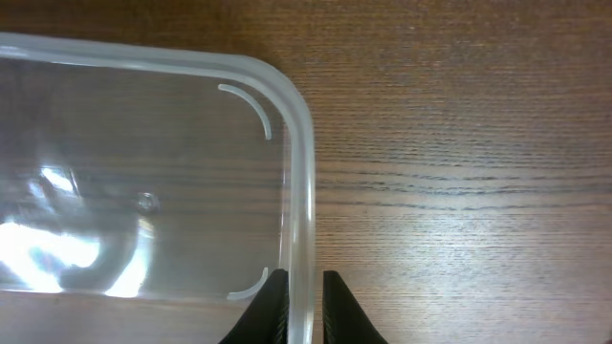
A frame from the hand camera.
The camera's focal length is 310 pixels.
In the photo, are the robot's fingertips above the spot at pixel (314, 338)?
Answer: yes
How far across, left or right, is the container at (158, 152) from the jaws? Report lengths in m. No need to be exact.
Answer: left: 0.09 meters
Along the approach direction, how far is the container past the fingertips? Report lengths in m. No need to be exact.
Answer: 0.10 meters
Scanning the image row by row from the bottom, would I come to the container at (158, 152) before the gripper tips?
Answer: no
